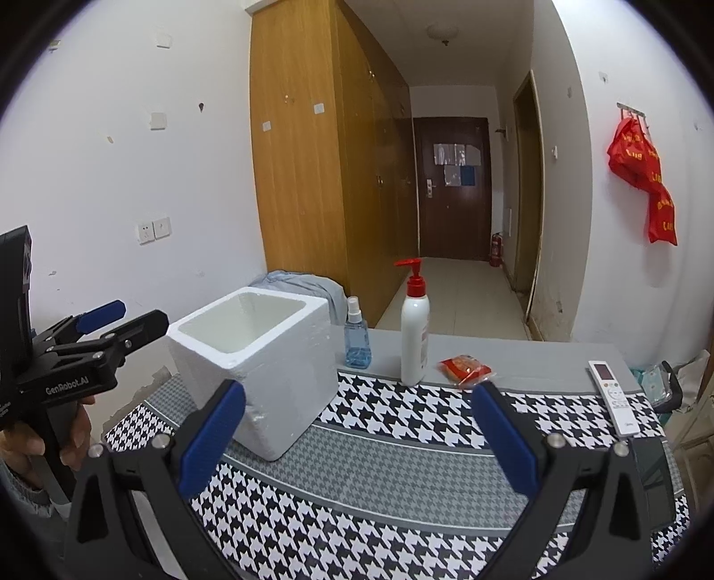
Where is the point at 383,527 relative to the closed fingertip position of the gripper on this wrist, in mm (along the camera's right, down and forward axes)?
(26, 195, 83)

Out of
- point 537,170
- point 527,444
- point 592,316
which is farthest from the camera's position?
point 537,170

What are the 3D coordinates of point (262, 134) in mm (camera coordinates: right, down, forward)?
(-574, -1022, 1353)

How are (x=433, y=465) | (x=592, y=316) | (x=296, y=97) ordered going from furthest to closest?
(x=296, y=97) → (x=592, y=316) → (x=433, y=465)

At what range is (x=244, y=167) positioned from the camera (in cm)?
139.2

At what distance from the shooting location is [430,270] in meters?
3.295

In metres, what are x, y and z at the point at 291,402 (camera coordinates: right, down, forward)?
(-0.082, 0.122, 0.315)

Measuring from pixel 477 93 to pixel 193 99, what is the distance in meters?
3.479

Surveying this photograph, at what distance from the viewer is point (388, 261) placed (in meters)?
2.360

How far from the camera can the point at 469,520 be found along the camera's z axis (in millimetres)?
202

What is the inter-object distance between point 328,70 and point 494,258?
3.030 meters

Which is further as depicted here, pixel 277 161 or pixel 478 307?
pixel 478 307

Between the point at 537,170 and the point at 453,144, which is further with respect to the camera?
the point at 453,144

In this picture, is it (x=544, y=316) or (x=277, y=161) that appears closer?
(x=277, y=161)

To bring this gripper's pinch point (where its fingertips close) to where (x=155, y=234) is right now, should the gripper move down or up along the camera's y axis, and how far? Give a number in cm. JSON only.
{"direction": "up", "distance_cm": 34.3}

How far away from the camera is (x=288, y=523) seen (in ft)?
0.715

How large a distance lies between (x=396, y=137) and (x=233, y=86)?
1.748 m

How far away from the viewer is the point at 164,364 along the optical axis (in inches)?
41.08

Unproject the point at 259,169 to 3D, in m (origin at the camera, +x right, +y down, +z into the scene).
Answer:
(-0.606, -0.826, 1.462)

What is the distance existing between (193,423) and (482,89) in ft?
13.801

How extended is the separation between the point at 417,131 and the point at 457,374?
147.21 inches

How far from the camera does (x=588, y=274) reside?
37.45 inches

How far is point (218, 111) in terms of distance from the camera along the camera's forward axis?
3.585 ft

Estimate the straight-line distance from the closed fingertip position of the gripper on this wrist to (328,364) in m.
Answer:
0.261

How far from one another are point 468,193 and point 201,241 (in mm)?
3299

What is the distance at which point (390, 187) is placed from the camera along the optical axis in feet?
7.374

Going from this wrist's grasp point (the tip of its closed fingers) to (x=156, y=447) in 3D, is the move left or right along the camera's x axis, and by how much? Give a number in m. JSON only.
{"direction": "left", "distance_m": 0.062}
